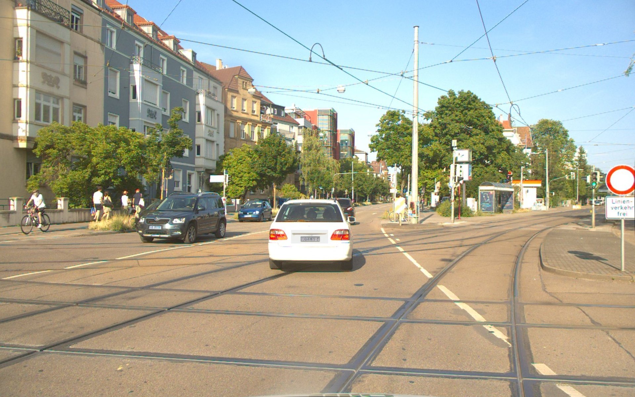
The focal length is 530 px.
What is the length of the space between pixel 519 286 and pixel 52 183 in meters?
27.3

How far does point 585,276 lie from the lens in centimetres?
1055

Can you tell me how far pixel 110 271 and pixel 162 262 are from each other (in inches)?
63.5

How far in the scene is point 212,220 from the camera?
1944 centimetres

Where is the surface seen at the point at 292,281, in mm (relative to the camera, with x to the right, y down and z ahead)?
(-571, 1565, 10208)

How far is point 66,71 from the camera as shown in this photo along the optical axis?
111ft

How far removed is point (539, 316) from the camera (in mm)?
7245

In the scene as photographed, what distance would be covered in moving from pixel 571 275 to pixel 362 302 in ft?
17.0

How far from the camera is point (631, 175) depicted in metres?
10.8

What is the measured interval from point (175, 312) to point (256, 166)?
43.9m

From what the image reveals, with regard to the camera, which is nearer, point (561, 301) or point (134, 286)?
point (561, 301)

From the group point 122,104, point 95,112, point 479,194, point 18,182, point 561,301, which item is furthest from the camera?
point 479,194

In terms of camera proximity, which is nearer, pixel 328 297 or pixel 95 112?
pixel 328 297

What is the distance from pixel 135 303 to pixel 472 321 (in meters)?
4.68

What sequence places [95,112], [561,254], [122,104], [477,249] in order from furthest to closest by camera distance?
[122,104], [95,112], [477,249], [561,254]

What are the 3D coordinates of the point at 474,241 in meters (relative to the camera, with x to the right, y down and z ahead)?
(5.91, 1.72, 20.83)

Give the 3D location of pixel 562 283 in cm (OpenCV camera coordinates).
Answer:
(454, 158, 1010)

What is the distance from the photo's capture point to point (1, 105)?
29.6 m

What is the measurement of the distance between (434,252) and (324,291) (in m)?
7.83

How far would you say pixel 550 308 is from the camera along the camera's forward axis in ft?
25.6

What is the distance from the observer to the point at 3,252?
14871mm

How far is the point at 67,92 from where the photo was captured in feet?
111
